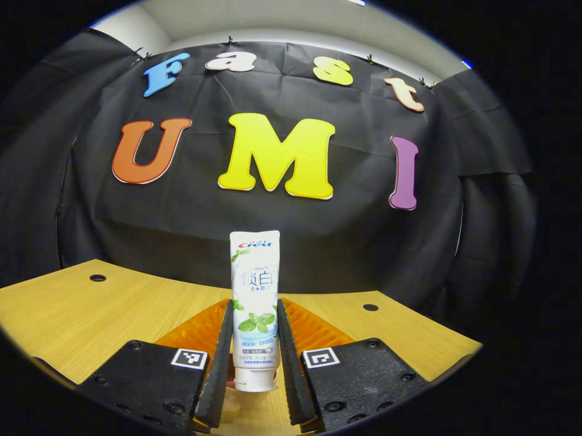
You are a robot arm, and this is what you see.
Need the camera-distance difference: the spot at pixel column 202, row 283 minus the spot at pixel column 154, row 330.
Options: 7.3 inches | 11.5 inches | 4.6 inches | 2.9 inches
11.5 inches

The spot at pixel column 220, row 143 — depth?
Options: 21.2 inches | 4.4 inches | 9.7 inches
21.2 inches

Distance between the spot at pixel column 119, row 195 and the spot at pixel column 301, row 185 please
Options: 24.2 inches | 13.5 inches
24.2 inches

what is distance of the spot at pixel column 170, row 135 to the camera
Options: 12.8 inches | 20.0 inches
20.0 inches

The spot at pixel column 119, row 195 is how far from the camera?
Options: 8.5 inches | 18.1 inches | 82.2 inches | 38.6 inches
18.1 inches

